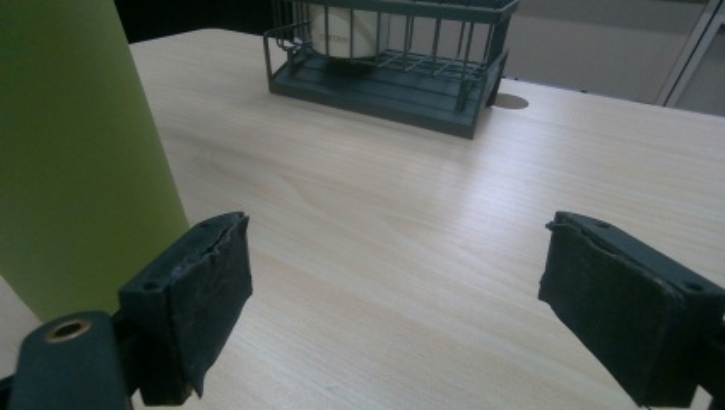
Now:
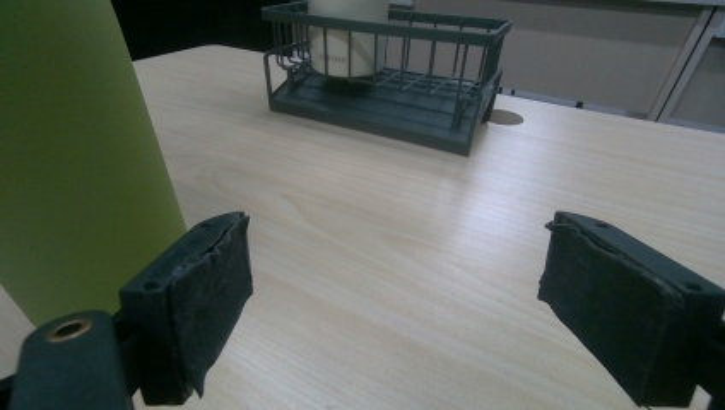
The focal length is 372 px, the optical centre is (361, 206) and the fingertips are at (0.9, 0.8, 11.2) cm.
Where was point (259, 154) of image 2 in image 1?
[259, 137]
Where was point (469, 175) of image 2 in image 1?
[473, 158]
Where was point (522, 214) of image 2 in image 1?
[527, 197]
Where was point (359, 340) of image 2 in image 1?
[361, 322]
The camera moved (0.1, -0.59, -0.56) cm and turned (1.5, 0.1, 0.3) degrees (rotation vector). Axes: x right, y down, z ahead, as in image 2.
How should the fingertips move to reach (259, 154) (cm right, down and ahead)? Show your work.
In image 1: (259, 137)
Lens distortion: small
Corrected for the turn = (259, 137) rotated by (-1.5, -0.1, -0.3) degrees = (258, 148)
Disparity in y = 148 - 154 = -6 px, too small to triangulate
Depth ≈ 33.1 cm
Right of the camera = (x - centre x) * depth / focal length = (259 - 361) * 33.1 / 372 = -9.1 cm
Down from the camera = (y - centre y) * depth / focal length = (154 - 206) * 33.1 / 372 = -4.6 cm
Offset = (right, down, depth) - fingertips = (-9.1, -4.6, 33.1) - (0.9, 0.8, 11.2) = (-10.0, -5.4, 21.9) cm
If I closed now, would that point be between the fingertips? no
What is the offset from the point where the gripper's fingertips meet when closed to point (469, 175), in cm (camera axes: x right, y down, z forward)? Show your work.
In image 1: (473, 158)
Lens distortion: small
Corrected for the turn = (473, 158) rotated by (-1.5, -0.1, -0.3) degrees = (472, 167)
Disparity in y = 167 - 175 = -8 px, too small to triangulate
Depth ≈ 31.2 cm
Right of the camera = (x - centre x) * depth / focal length = (469 - 361) * 31.2 / 372 = 9.1 cm
Down from the camera = (y - centre y) * depth / focal length = (175 - 206) * 31.2 / 372 = -2.6 cm
Offset = (right, down, depth) - fingertips = (9.1, -2.6, 31.2) - (0.9, 0.8, 11.2) = (8.2, -3.4, 20.0) cm
If I closed now, would that point be between the fingertips? no
